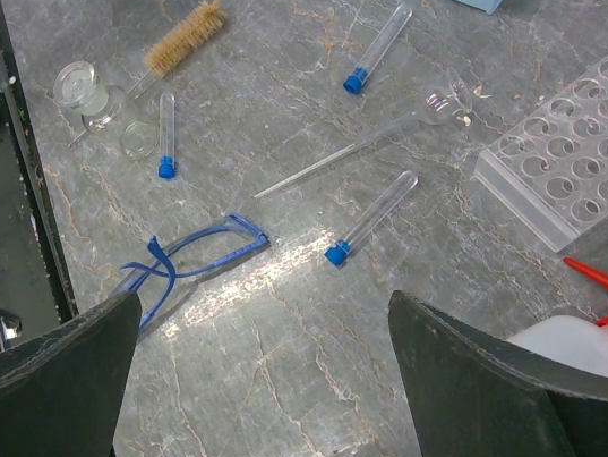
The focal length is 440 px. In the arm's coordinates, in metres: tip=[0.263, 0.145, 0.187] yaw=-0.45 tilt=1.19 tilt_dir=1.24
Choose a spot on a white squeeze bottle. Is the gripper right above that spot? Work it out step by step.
White squeeze bottle: at (576, 340)
Going straight down, the gripper lands at: (335, 348)
Gap right in the picture ≈ 0.134 m
Gap up in the picture ≈ -0.003 m
Picture right, in the arm's axes = (cos(yaw), sin(yaw)) = (cos(-0.45), sin(-0.45)) = (0.900, -0.435)
Picture up, in the arm's axes = (-sin(yaw), cos(yaw)) = (0.435, 0.900)
Move = gap right × picture right + gap up × picture up = 0.134 × (0.900, -0.435) + (-0.003) × (0.435, 0.900) = (0.119, -0.061) m
Goal = tip + move = (0.263, 0.145) + (0.119, -0.061) = (0.382, 0.084) m
Distance to move = √(0.119² + (-0.061)²) = 0.134 m
Lined up (within 0.02 m)? 0.134 ≥ 0.02, so no
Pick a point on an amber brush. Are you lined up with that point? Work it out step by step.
Amber brush: at (183, 36)
Going straight down, the gripper lands at: (335, 348)
Gap right in the picture ≈ -0.121 m
Gap up in the picture ≈ 0.283 m
Picture right, in the arm's axes = (cos(yaw), sin(yaw)) = (cos(-0.45), sin(-0.45)) = (0.900, -0.435)
Picture up, in the arm's axes = (-sin(yaw), cos(yaw)) = (0.435, 0.900)
Move = gap right × picture right + gap up × picture up = -0.121 × (0.900, -0.435) + 0.283 × (0.435, 0.900) = (0.014, 0.307) m
Goal = tip + move = (0.263, 0.145) + (0.014, 0.307) = (0.277, 0.452) m
Distance to move = √(0.014² + 0.307²) = 0.307 m
Lined up (within 0.02 m)? 0.307 ≥ 0.02, so no
